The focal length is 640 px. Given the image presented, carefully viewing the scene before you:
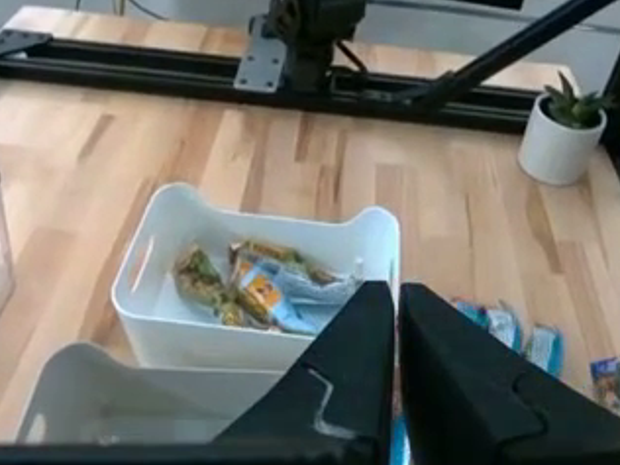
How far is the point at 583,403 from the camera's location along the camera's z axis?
6.5 centimetres

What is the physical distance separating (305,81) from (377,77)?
0.097 m

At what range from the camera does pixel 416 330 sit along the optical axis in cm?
8.6

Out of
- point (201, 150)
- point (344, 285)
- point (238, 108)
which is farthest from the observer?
point (238, 108)

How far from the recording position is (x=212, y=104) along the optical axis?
2.399 ft

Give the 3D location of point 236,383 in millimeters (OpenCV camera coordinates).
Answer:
(-47, 97, 420)

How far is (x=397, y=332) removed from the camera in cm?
9.1

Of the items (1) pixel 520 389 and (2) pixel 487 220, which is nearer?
(1) pixel 520 389

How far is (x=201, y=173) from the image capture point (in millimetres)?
646

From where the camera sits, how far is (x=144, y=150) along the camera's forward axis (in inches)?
26.26

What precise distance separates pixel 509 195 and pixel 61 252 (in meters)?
0.437

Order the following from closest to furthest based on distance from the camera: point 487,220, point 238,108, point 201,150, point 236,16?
point 487,220 < point 201,150 < point 238,108 < point 236,16

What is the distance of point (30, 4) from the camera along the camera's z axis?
2633 millimetres

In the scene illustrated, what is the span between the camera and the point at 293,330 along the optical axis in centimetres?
47.7

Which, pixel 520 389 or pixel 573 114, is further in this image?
pixel 573 114

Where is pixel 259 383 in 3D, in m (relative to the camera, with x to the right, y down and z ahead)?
(-0.032, 0.097, 0.420)

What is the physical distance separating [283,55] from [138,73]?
174 mm

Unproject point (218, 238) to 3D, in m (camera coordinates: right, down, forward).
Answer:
(-0.076, 0.004, 0.538)

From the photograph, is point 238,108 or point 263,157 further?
point 238,108

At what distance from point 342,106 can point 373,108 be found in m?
0.036

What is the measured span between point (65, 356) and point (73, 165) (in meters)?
0.304

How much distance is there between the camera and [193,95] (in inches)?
28.93

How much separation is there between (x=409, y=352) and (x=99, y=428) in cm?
38.7
